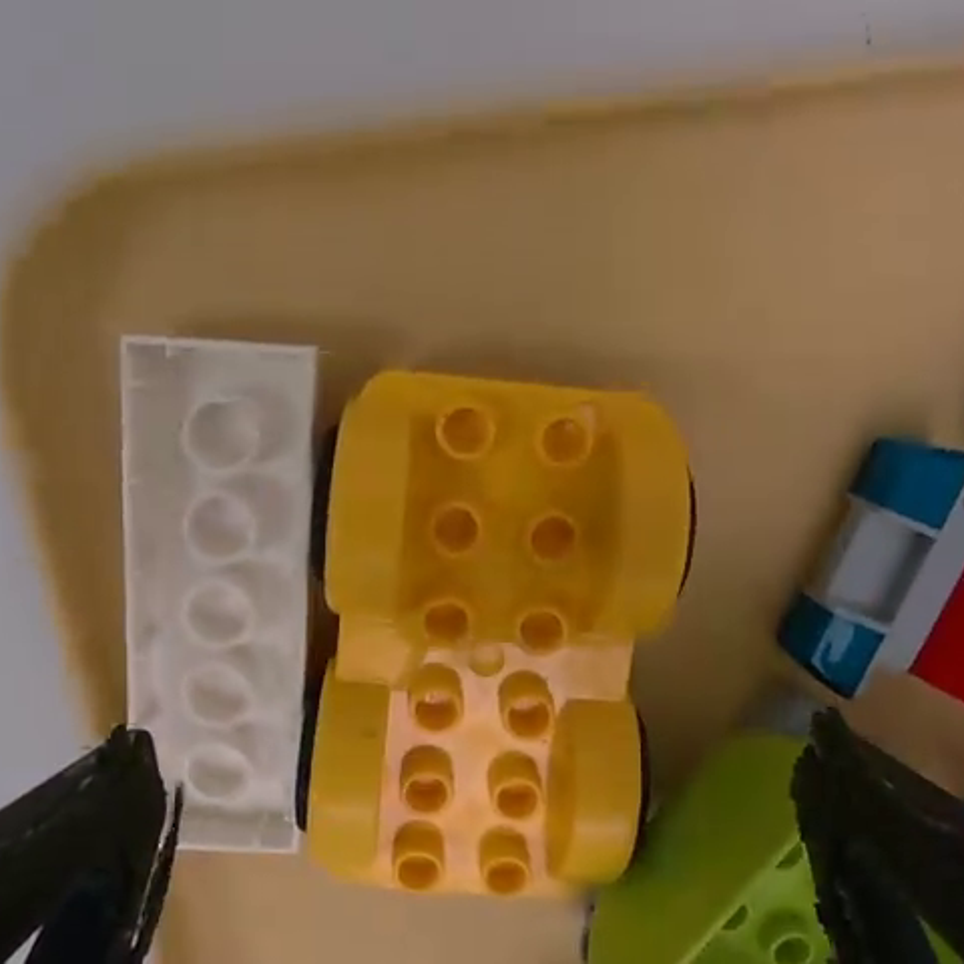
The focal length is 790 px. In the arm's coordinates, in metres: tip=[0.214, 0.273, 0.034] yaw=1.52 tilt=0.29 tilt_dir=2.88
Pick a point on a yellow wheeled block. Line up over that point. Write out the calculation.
Yellow wheeled block: pixel (511, 493)
Where the gripper would land: (454, 654)
Error right in the picture: about 0.010 m
Error up in the picture: about 0.028 m
Picture right, in the arm's axes = (cos(yaw), sin(yaw)) = (cos(1.52), sin(1.52)) = (0.051, 0.999)
Picture up, in the arm's axes = (-sin(yaw), cos(yaw)) = (-0.999, 0.051)
Move = error right * picture right + error up * picture up = 0.010 * (0.051, 0.999) + 0.028 * (-0.999, 0.051) = (-0.027, 0.011) m
Target = tip + move = (0.214, 0.273) + (-0.027, 0.011) = (0.187, 0.284) m
Length of the move = sqrt((-0.027)^2 + 0.011^2) = 0.029 m
Already lined up (within 0.02 m)? 0.029 >= 0.02, so no
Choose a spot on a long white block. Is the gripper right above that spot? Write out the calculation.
Long white block: pixel (221, 583)
Where the gripper would land: (454, 654)
Error right in the picture: about -0.040 m
Error up in the picture: about 0.010 m
Picture right, in the arm's axes = (cos(yaw), sin(yaw)) = (cos(1.52), sin(1.52)) = (0.051, 0.999)
Picture up, in the arm's axes = (-sin(yaw), cos(yaw)) = (-0.999, 0.051)
Move = error right * picture right + error up * picture up = -0.040 * (0.051, 0.999) + 0.010 * (-0.999, 0.051) = (-0.012, -0.039) m
Target = tip + move = (0.214, 0.273) + (-0.012, -0.039) = (0.202, 0.234) m
Length of the move = sqrt((-0.012)^2 + (-0.039)^2) = 0.041 m
Lined up (within 0.02 m)? 0.041 >= 0.02, so no
